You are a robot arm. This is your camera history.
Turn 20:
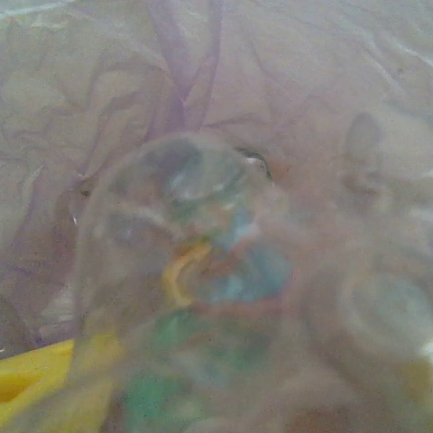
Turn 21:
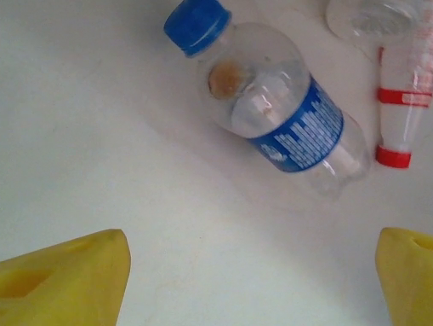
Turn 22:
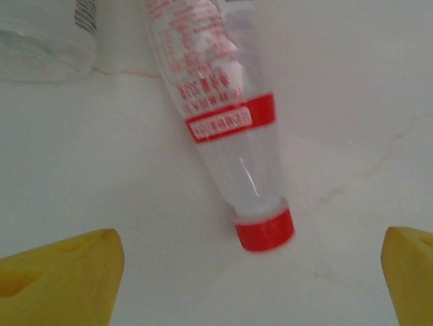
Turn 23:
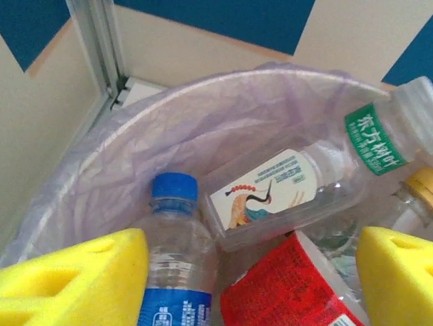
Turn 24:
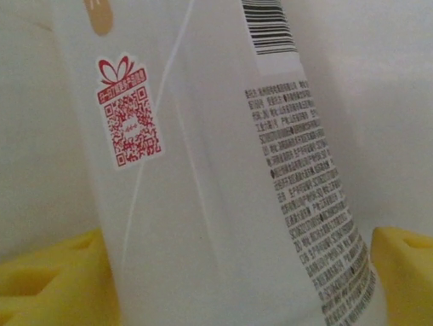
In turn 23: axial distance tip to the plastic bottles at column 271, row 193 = 3.7 inches
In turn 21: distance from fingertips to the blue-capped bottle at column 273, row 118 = 3.7 inches
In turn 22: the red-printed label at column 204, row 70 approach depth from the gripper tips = 2.8 inches
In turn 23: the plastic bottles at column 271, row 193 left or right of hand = right
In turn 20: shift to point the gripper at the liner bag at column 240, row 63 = left 0.4 inches, up 2.6 inches
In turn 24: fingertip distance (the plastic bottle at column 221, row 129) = 1.7 inches
